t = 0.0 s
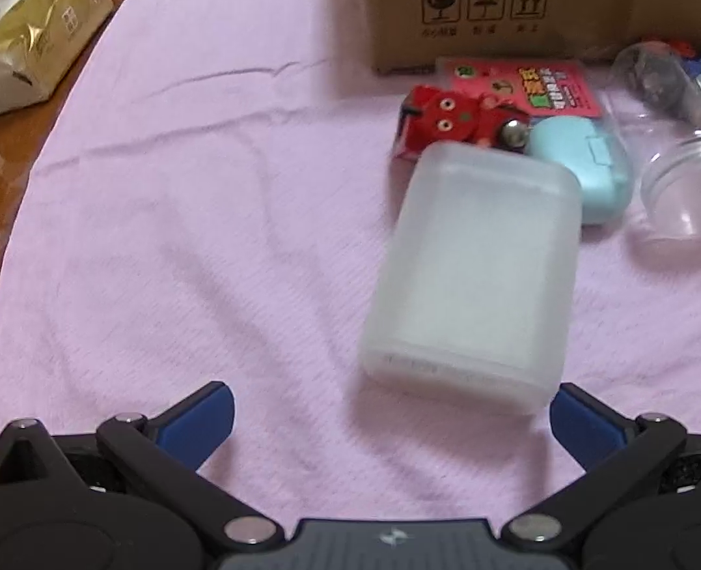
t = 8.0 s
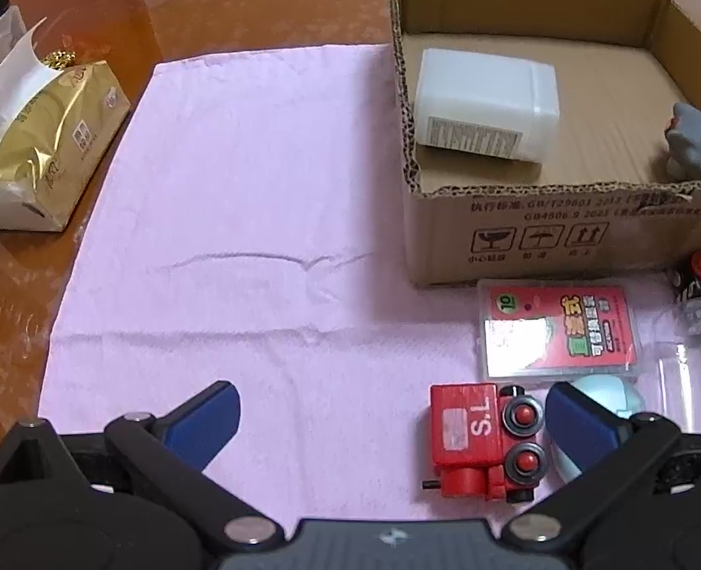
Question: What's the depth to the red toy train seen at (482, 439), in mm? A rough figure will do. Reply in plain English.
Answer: Along the camera's viewing axis, the red toy train seen at (482, 439) is 187 millimetres out.

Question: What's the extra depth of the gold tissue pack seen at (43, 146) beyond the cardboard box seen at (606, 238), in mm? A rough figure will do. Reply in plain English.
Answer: The distance from the camera to the gold tissue pack seen at (43, 146) exceeds that to the cardboard box seen at (606, 238) by 60 millimetres.

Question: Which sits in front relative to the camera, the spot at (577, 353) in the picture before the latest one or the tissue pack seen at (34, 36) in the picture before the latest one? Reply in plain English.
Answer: Between the spot at (577, 353) in the picture before the latest one and the tissue pack seen at (34, 36) in the picture before the latest one, the one that comes first in depth is the spot at (577, 353) in the picture before the latest one.

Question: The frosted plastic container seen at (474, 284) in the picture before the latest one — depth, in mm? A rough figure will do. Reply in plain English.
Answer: The frosted plastic container seen at (474, 284) in the picture before the latest one appears at a camera distance of 145 millimetres.

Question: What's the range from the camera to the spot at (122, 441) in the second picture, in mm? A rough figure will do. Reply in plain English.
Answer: The spot at (122, 441) in the second picture appears at a camera distance of 86 millimetres.

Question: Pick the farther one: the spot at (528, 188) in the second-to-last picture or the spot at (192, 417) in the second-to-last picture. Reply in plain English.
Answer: Of the two, the spot at (528, 188) in the second-to-last picture and the spot at (192, 417) in the second-to-last picture, the farther is the spot at (528, 188) in the second-to-last picture.

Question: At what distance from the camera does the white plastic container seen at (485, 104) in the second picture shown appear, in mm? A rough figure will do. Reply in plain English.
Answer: The range from the camera to the white plastic container seen at (485, 104) in the second picture shown is 248 millimetres.

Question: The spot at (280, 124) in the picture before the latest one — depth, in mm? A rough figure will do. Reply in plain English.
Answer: The camera is separated from the spot at (280, 124) in the picture before the latest one by 242 millimetres.

